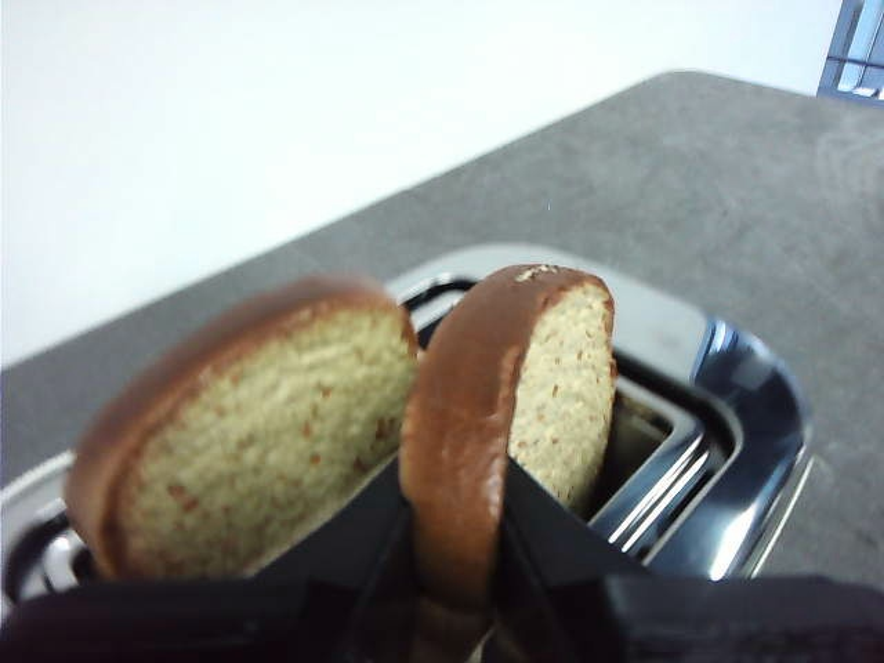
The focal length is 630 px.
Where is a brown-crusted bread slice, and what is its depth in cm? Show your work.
Position in the image: (241, 441)
Opposite edges: (90, 547), (409, 322)
Span in pixels = √((409 - 90)² + (547 - 322)²) = 390 px
Actual span ≈ 10.1 cm
Distance from the camera = focal length × actual span / span in pixels = 630 × 10.1 / 390 = 16.3 cm
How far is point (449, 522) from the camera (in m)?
0.092
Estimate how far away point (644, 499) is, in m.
0.162
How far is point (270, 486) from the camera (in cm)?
17.3
